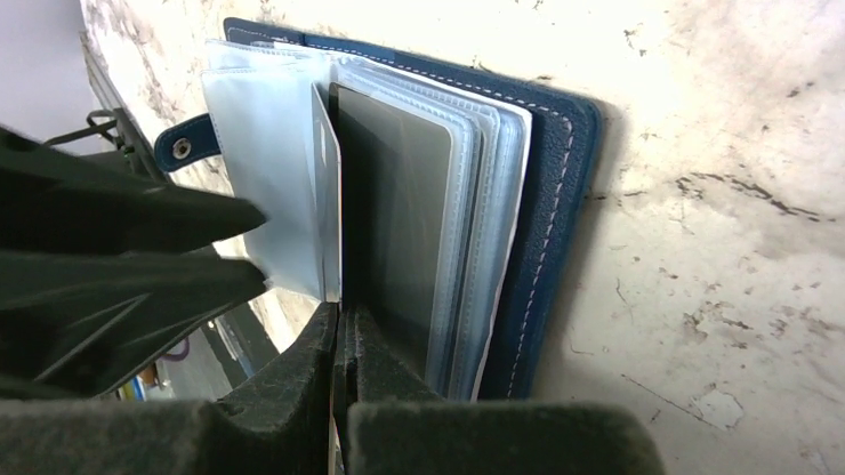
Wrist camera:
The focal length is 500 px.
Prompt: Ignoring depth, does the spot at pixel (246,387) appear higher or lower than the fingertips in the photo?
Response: Lower.

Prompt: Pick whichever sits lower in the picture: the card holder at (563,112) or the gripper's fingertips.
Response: The gripper's fingertips.

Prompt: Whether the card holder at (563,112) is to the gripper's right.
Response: Yes.

